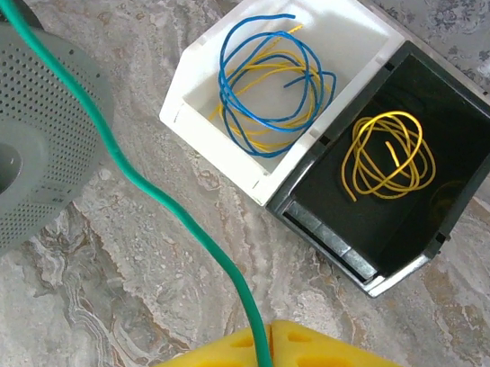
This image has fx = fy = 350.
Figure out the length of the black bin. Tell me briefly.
The span of the black bin along its longest direction is 18.3 cm.
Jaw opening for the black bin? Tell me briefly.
Measured across, the black bin comes to 12.0 cm.
